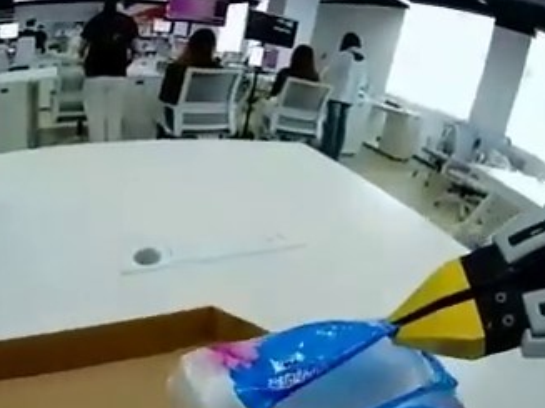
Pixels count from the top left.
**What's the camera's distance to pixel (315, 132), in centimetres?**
Looks like 337.8 centimetres.

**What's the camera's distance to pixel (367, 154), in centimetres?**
Looks like 475.2 centimetres.

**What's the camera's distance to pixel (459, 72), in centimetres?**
Looks like 447.8 centimetres.

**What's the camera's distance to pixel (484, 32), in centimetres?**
Looks like 405.2 centimetres.

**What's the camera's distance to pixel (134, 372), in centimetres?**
Looks like 27.6 centimetres.

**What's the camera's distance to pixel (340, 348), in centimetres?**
Looks like 14.0 centimetres.

